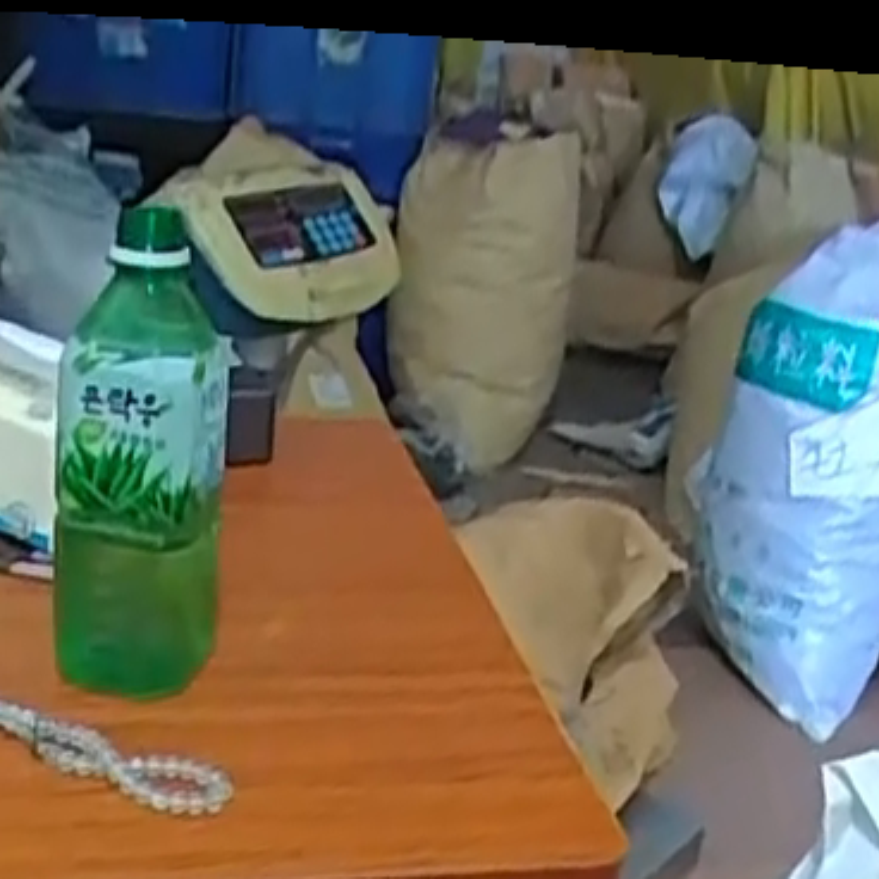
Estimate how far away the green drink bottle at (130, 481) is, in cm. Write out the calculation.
Edge pixels: (152, 204), (130, 699)
True span ~ 20.8 cm
Apparent span = sqrt((152 - 130)**2 + (699 - 204)**2) = 495 px
Focal length ~ 1370 px
Depth = focal length * true span / apparent span = 1370 * 20.8 / 495 = 57.6 cm
